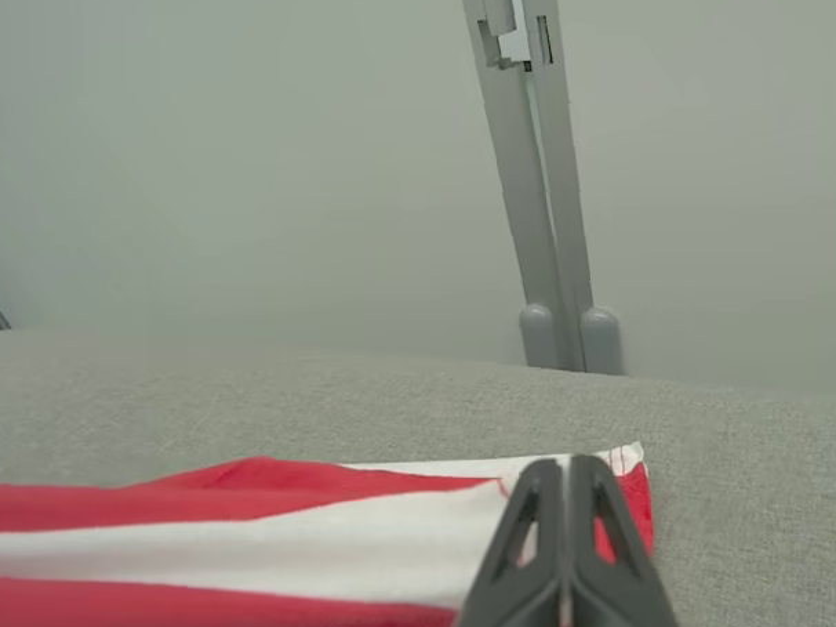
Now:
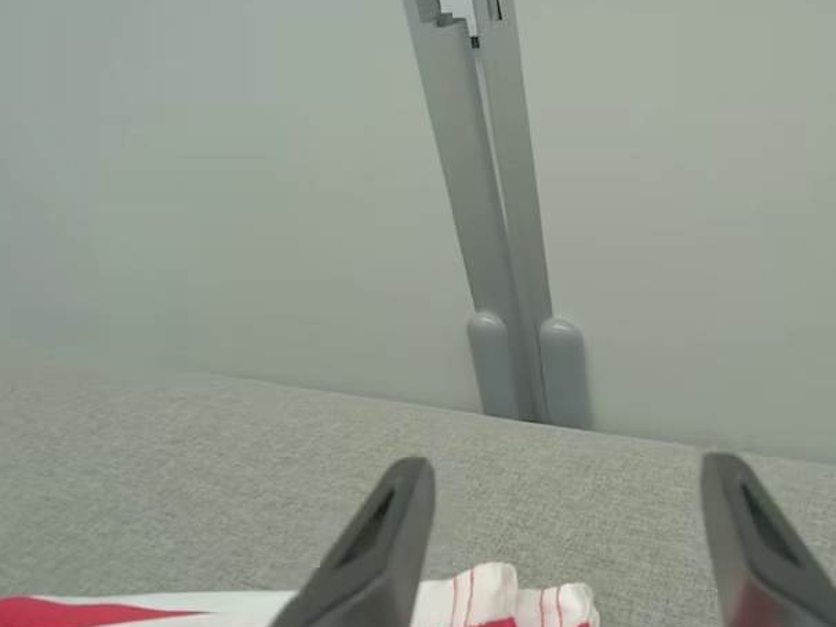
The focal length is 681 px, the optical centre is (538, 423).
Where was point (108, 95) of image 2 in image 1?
[216, 129]
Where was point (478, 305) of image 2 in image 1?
[528, 300]
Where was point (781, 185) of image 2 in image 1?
[782, 191]
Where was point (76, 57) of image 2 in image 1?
[191, 97]
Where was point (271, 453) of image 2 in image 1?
[400, 390]
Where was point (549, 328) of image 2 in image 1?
[590, 316]
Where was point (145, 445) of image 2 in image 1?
[304, 387]
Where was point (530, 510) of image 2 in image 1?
[595, 416]
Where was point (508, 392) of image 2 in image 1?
[554, 365]
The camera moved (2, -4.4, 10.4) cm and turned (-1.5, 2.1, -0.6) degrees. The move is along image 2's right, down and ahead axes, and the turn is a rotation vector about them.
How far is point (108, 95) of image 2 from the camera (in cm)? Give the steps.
In image 1: (216, 129)
Lens distortion: too large to triangulate
Estimated depth ≈ 61.2 cm
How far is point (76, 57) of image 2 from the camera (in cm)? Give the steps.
In image 1: (191, 97)
Lens distortion: too large to triangulate
Estimated depth ≈ 59.4 cm
